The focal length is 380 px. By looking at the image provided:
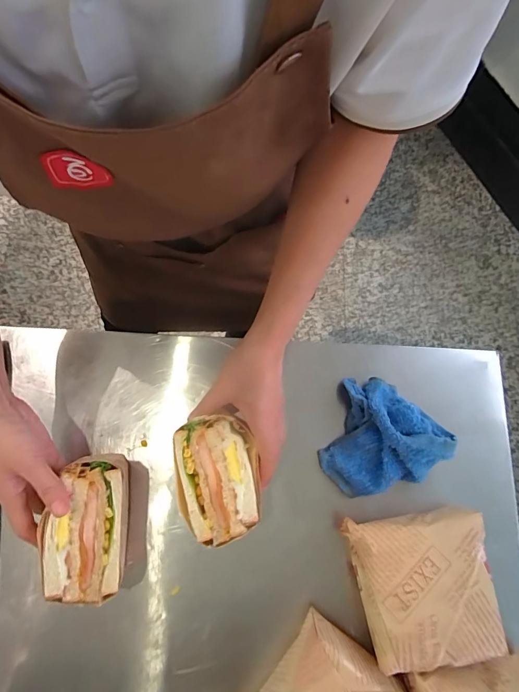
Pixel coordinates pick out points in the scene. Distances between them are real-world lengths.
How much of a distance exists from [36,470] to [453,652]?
420 mm

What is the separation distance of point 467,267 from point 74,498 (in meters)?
1.543

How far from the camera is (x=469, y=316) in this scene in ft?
4.564

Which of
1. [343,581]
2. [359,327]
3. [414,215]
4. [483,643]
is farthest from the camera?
[414,215]

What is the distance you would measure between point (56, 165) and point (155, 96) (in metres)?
0.082

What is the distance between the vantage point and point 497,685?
0.361 metres

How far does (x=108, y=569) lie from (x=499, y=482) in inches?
17.64

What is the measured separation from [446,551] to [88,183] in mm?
447

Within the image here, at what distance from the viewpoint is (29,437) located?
0.363 meters

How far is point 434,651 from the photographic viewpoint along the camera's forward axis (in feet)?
1.144

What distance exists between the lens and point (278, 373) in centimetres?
39.4

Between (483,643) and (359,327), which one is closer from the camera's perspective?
(483,643)

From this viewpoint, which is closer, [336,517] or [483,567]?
[483,567]

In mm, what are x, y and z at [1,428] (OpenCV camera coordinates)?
(-235, 75, 348)

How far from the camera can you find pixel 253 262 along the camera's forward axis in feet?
1.527

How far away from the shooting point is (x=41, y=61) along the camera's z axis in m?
0.188

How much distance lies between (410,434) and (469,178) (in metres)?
1.606

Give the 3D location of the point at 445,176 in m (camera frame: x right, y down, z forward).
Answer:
(0.780, -0.710, 1.596)

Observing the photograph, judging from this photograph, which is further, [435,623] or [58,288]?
[58,288]

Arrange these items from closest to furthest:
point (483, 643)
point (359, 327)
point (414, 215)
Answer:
point (483, 643)
point (359, 327)
point (414, 215)

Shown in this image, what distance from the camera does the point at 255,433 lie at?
1.279 ft

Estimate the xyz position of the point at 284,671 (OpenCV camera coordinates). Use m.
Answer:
(0.024, 0.314, 0.367)

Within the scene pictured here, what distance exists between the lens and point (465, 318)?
1.392m
